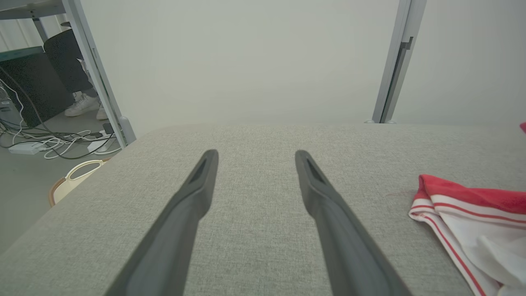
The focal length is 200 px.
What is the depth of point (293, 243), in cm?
19.1
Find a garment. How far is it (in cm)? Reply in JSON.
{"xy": [61, 46], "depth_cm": 137.7}
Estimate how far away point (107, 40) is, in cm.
69.4
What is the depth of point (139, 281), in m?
0.050
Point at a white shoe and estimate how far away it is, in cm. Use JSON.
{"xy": [86, 104], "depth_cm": 163.1}
